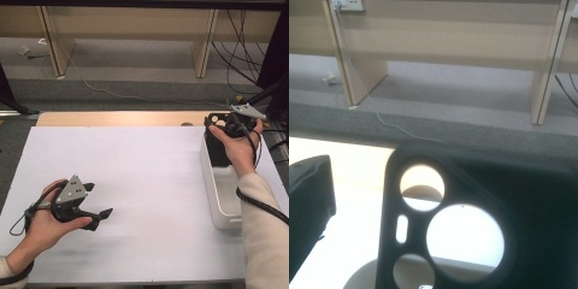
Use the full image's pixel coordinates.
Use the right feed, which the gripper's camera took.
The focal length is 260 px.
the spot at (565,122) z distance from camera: 61.2 inches.
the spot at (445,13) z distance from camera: 51.3 inches.
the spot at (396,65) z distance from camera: 90.4 inches.
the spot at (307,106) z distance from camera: 69.9 inches.
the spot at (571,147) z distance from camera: 54.4 inches.
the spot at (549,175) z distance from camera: 3.2 inches.
